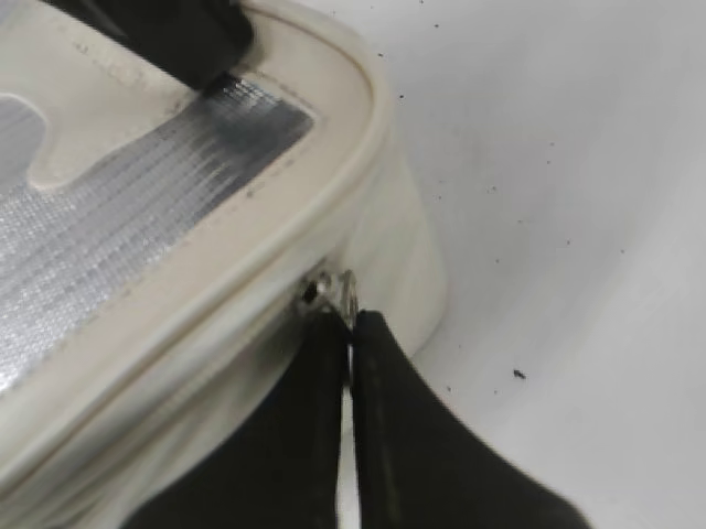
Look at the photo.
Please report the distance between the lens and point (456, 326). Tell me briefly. Close to 8.0 in.
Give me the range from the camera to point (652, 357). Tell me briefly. Around 7.3 in.
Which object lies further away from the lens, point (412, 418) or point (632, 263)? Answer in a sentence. Point (632, 263) is the farther one.
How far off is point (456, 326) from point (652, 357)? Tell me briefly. Estimated: 2.6 in.
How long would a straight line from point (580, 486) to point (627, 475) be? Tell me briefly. roughly 0.6 in
